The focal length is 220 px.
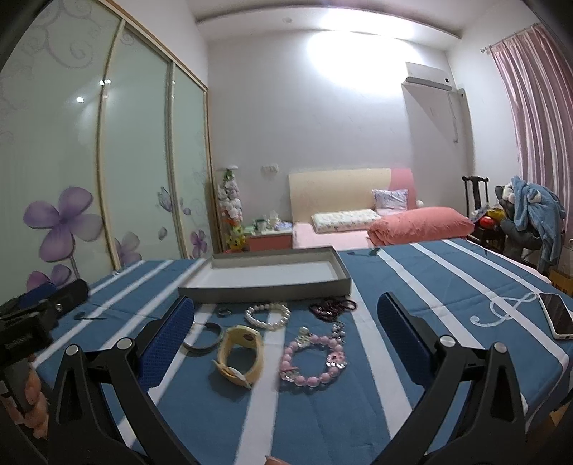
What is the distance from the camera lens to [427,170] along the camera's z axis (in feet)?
7.407

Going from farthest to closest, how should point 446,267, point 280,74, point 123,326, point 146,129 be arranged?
1. point 280,74
2. point 146,129
3. point 446,267
4. point 123,326

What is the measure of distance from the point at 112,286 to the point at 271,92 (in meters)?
2.487

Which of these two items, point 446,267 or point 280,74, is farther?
point 280,74

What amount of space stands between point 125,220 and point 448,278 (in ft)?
4.729

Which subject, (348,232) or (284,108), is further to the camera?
(284,108)

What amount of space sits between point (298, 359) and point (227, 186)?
2175 millimetres

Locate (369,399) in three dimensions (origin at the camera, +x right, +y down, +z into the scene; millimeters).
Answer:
(79, 161, 156)

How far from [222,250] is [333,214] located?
1.321 m

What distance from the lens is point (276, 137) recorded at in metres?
2.294

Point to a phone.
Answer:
[557,318]

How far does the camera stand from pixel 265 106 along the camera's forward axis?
222.1 centimetres

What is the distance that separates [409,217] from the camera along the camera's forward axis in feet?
4.210

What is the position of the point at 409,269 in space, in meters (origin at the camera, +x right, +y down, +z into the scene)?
(0.272, 0.081, 0.429)

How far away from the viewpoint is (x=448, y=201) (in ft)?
7.568

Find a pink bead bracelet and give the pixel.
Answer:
(312,361)

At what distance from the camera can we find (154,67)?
113.0 cm

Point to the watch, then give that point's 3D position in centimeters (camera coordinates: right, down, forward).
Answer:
(240, 354), at (-5.8, 15.4, 24.4)

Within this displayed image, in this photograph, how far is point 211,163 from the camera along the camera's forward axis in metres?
2.361

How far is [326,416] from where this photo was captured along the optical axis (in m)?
0.146

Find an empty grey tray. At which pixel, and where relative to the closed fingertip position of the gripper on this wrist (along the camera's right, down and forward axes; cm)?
(265, 292), offset (-3.6, 6.5, 23.5)
